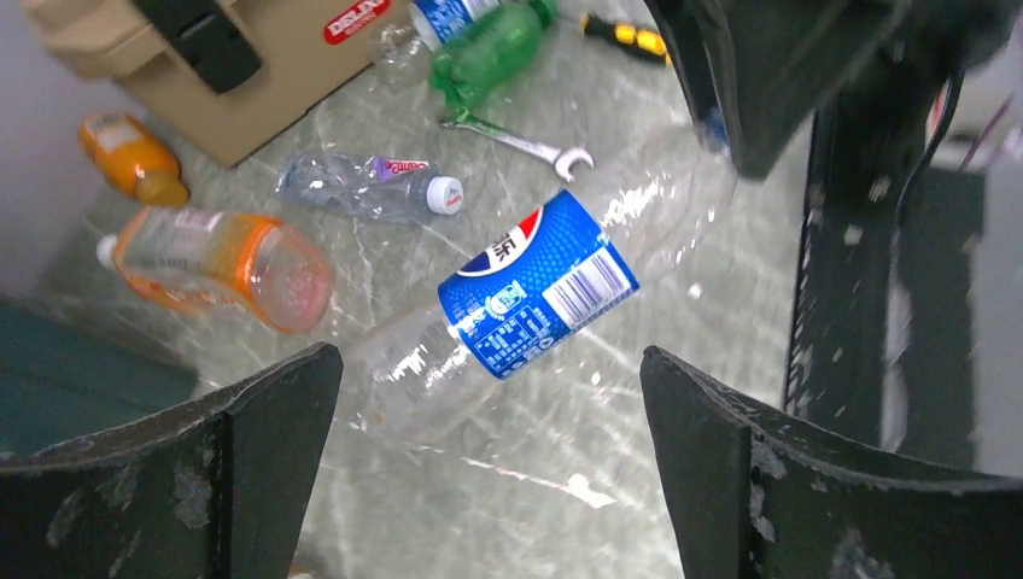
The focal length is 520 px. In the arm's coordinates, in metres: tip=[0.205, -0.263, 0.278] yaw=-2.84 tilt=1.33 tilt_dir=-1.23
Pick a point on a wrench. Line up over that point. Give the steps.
Wrench: at (562, 157)
Going straight down, the gripper lands at: (552, 466)
Gap right in the picture ≈ 0.018 m
Gap up in the picture ≈ 0.268 m
Picture right, in the arm's axes = (cos(yaw), sin(yaw)) = (cos(-2.84), sin(-2.84)) = (-0.955, -0.297)
Picture up, in the arm's axes = (-sin(yaw), cos(yaw)) = (0.297, -0.955)
Move = gap right × picture right + gap up × picture up = 0.018 × (-0.955, -0.297) + 0.268 × (0.297, -0.955) = (0.062, -0.261) m
New position = tip + move = (0.205, -0.263) + (0.062, -0.261) = (0.267, -0.524) m
Distance to move = √(0.062² + (-0.261)²) = 0.268 m
Lined up before moving (within 0.02 m)? 0.268 ≥ 0.02, so no
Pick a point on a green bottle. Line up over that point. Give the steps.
Green bottle: at (491, 51)
Going straight down, the gripper lands at: (552, 466)
Gap right in the picture ≈ -0.042 m
Gap up in the picture ≈ 0.358 m
Picture right, in the arm's axes = (cos(yaw), sin(yaw)) = (cos(-2.84), sin(-2.84)) = (-0.955, -0.297)
Picture up, in the arm's axes = (-sin(yaw), cos(yaw)) = (0.297, -0.955)
Move = gap right × picture right + gap up × picture up = -0.042 × (-0.955, -0.297) + 0.358 × (0.297, -0.955) = (0.146, -0.329) m
New position = tip + move = (0.205, -0.263) + (0.146, -0.329) = (0.351, -0.592) m
Distance to move = √(0.146² + (-0.329)²) = 0.360 m
Lined up before moving (within 0.02 m)? 0.360 ≥ 0.02, so no
